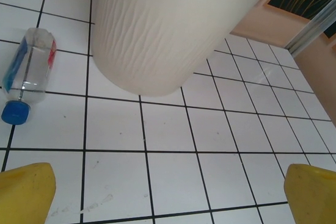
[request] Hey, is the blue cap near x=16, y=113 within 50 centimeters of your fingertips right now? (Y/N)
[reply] Y
